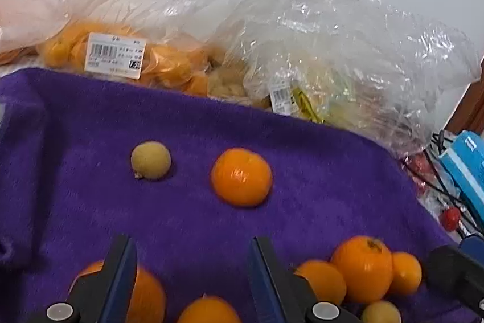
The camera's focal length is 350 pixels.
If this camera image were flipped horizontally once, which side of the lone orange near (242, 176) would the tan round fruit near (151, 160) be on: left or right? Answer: right
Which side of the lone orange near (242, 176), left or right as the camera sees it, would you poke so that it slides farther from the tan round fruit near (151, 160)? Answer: left
